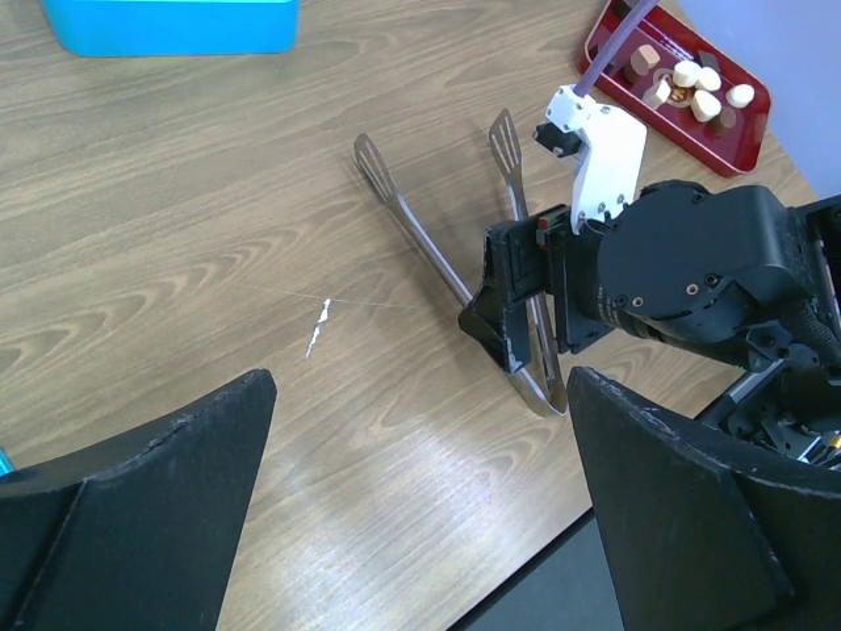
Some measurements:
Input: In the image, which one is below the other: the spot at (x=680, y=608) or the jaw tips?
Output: the spot at (x=680, y=608)
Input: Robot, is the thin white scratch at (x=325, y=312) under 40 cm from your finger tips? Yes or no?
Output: yes
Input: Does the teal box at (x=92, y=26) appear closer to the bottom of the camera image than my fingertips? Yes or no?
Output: no
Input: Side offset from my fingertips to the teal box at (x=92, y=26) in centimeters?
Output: left 24.1 cm
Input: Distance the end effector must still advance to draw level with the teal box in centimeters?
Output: ~32.3 cm
